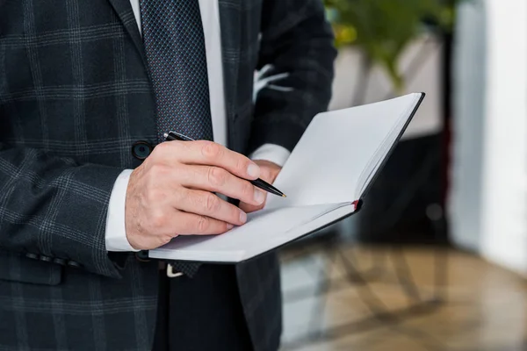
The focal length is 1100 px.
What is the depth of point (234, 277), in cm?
126.2
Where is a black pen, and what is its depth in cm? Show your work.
Pixel: (252, 182)
Edge pixels: (165, 132), (285, 196)
Span in the image = √((285 − 165)² + (196 − 132)²) = 136 px
Real span ≈ 12.9 cm
Depth = focal length × real span ÷ span in the image = 1100 × 12.9 ÷ 136 = 104.3 cm
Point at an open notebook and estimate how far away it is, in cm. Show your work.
Pixel: (312, 182)
Edge pixels: (167, 259), (422, 96)
Span in the image = √((422 − 167)² + (259 − 96)²) = 303 px
Real span ≈ 29.1 cm
Depth = focal length × real span ÷ span in the image = 1100 × 29.1 ÷ 303 = 105.6 cm
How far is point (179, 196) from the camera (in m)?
1.009
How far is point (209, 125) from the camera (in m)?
1.186
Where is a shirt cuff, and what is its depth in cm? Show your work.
Pixel: (118, 216)
Edge pixels: (116, 251), (122, 171)
Span in the image = √((122 − 116)² + (251 − 171)²) = 80 px
Real span ≈ 7.7 cm
Depth = focal length × real span ÷ span in the image = 1100 × 7.7 ÷ 80 = 105.9 cm
